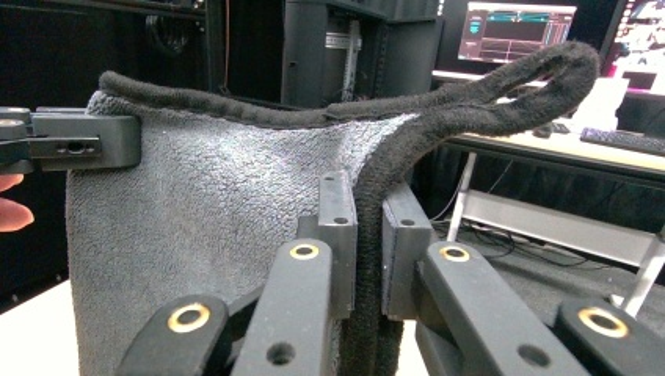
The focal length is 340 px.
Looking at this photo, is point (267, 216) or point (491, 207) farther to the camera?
point (491, 207)

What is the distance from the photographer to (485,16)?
1342 mm

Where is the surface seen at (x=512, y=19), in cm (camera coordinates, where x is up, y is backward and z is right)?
(65.2, -131.0, 69.8)

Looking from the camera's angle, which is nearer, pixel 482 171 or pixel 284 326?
pixel 284 326

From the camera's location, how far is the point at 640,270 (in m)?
1.333

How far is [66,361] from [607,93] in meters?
1.579

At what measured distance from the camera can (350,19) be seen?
181.9cm

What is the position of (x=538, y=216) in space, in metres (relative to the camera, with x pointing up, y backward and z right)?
(-0.129, -1.485, 0.906)

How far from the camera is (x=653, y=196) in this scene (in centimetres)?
154.2

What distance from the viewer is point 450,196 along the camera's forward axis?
1.991 meters

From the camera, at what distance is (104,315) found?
15.0 centimetres

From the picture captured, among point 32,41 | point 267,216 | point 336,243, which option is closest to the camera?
point 336,243

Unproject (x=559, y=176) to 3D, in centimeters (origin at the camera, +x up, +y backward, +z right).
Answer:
(5.8, -170.8, 114.6)

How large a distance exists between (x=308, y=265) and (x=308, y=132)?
63 millimetres

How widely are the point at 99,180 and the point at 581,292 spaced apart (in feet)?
6.356

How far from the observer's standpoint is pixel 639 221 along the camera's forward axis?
5.255ft

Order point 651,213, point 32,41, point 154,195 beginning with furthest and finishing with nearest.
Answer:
1. point 651,213
2. point 32,41
3. point 154,195

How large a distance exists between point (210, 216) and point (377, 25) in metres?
1.972

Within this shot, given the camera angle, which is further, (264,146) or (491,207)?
(491,207)

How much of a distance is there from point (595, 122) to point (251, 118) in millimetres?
1446

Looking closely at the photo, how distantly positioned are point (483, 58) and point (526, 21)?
0.189m

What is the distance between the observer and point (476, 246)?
1.859 meters

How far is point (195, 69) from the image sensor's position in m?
1.338
